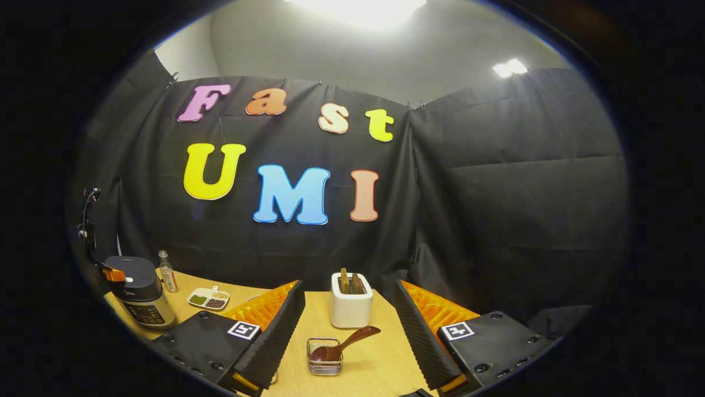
- the toaster at <351, 308> camera range (centimeters): 44.7
- estimated depth of the spot at <385, 190> (centimeters): 111.9
- the spot at <378, 214> z distance from camera (centimeters): 108.0
- the spot at <256, 120> z distance from camera (centimeters): 86.3
- lens-to-spot at <330, 182> distance (centimeters): 98.9
- the spot at <322, 290> z distance from camera (centimeters): 89.6
